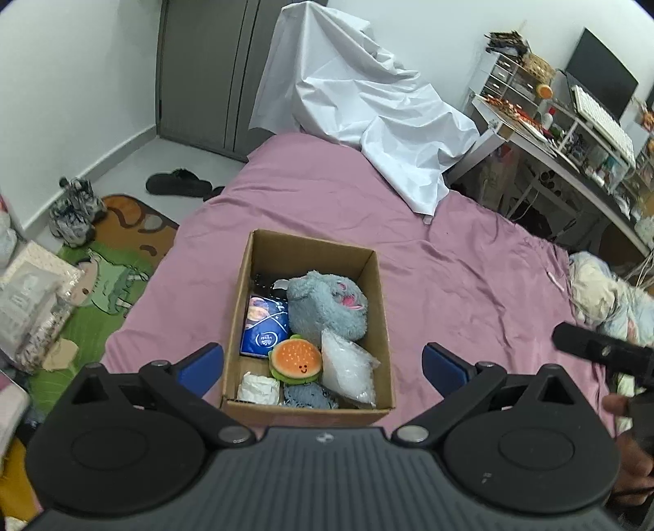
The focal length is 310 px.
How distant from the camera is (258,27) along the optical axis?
0.894 meters

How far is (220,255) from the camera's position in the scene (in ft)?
1.378

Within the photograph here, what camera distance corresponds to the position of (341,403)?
0.312m

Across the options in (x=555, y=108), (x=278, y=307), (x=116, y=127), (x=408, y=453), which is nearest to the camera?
(x=408, y=453)

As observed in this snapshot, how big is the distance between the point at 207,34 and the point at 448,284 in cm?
134.8

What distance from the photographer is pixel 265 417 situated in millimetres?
246

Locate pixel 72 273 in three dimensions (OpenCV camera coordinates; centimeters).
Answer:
(-83.0, -0.1, 75.2)

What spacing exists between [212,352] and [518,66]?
43.76 inches

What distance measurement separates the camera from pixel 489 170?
935mm

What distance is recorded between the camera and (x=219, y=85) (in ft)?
3.651

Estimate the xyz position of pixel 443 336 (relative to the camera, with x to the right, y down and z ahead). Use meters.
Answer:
(0.177, 0.093, 0.420)

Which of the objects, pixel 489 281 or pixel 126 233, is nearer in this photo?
pixel 489 281

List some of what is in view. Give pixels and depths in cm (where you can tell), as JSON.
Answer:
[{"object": "cardboard box", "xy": [377, 295], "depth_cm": 33.9}, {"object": "burger plush", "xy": [295, 360], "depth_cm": 31.0}, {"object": "green mat", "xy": [106, 282], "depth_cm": 79.6}, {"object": "cluttered desk", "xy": [572, 135]}, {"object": "grey plush toy", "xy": [327, 304], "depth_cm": 32.3}, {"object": "blue packet", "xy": [265, 327], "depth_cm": 34.4}]

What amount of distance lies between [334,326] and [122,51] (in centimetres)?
139.8

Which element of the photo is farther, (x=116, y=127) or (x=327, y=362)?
(x=116, y=127)

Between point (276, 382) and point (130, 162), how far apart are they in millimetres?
1392

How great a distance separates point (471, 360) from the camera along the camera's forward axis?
1.312ft

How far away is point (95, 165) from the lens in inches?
39.59
